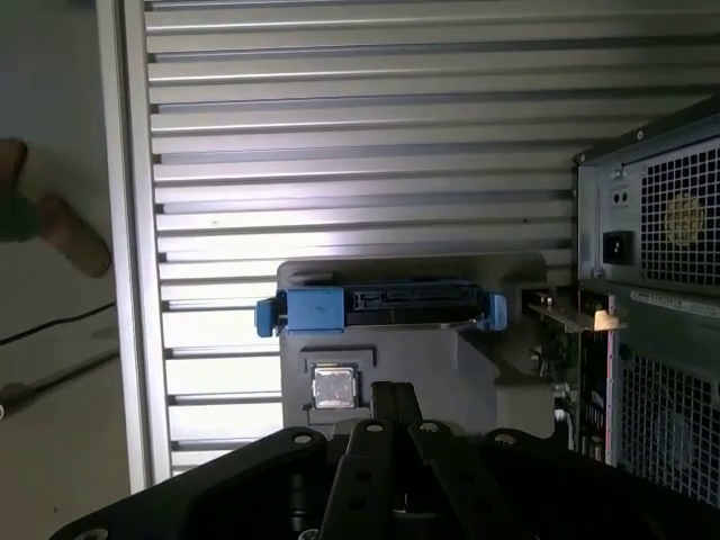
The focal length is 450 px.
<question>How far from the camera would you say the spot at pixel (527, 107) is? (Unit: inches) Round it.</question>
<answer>14 in.</answer>
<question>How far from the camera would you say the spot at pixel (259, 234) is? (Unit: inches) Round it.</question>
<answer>14 in.</answer>
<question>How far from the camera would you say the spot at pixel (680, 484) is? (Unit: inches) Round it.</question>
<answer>10 in.</answer>
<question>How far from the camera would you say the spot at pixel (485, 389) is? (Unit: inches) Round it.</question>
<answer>10 in.</answer>
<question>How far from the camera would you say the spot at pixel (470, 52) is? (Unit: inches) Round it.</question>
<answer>14 in.</answer>
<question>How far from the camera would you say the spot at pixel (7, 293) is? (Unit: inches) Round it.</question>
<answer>46 in.</answer>
